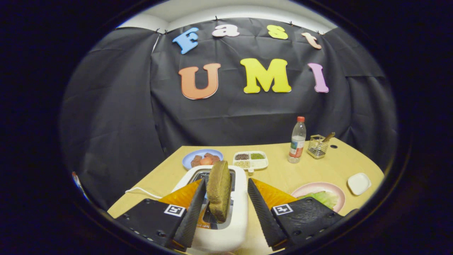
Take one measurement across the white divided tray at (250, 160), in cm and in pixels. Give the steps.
Real size: about 16.2 cm
Edge pixels: (232, 161), (268, 161)
Size in pixels = 268 - 232 = 36 px
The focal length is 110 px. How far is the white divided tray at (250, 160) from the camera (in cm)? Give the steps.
Distance = focal length * real size / size in pixels = 110 * 16.2 / 36 = 49.5 cm
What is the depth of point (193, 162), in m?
0.514
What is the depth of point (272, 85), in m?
0.715
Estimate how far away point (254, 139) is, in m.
0.818
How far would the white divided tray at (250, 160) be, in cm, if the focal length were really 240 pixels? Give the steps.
Distance = focal length * real size / size in pixels = 240 * 16.2 / 36 = 108.0 cm
